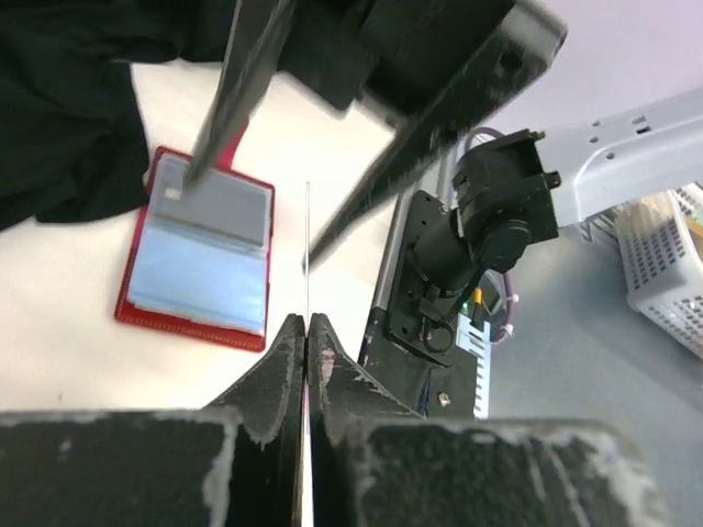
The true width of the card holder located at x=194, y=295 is ten centimetres.
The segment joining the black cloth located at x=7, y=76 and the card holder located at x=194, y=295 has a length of nineteen centimetres.
